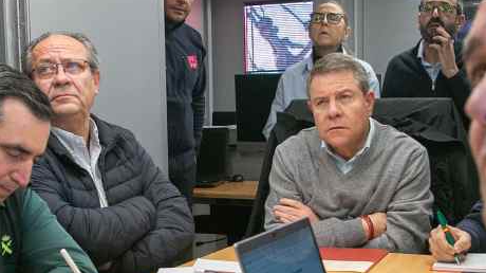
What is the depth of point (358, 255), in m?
2.84
